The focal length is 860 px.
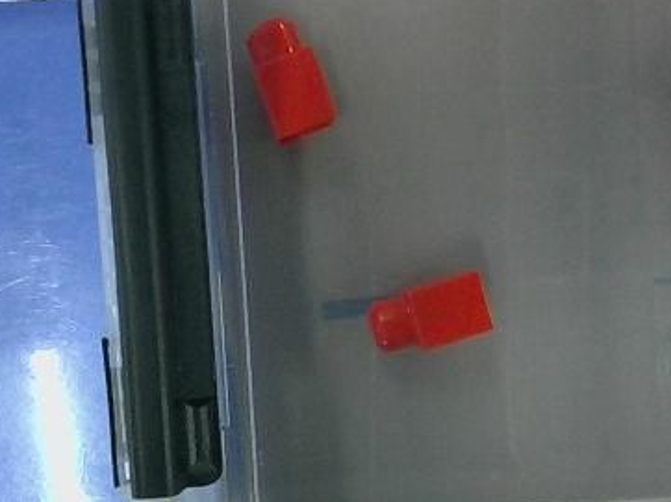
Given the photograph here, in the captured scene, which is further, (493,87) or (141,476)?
(493,87)

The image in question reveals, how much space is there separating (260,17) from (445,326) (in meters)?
0.18

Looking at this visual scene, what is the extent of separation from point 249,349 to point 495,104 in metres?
0.18

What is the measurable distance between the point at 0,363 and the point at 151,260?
208mm

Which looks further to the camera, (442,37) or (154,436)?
(442,37)

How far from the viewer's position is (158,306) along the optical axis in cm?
28.3

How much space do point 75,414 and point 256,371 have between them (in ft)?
0.33

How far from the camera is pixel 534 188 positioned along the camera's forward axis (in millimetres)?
473

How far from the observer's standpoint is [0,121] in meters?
0.44

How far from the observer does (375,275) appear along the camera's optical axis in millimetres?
462

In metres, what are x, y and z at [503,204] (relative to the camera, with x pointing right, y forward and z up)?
(0.088, 0.471, 0.024)

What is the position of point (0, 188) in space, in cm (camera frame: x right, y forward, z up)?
(-17.7, 44.3, 3.4)

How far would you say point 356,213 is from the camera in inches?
18.15

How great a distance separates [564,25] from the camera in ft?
1.55

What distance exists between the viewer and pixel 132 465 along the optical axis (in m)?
0.28

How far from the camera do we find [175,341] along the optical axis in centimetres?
28.8

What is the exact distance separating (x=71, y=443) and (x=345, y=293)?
169mm

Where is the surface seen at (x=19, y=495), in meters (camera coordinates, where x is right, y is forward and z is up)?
(-0.172, 0.445, -0.133)

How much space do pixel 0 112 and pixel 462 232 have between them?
0.25 meters

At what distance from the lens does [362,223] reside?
46.1cm

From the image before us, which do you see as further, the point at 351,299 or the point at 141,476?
the point at 351,299
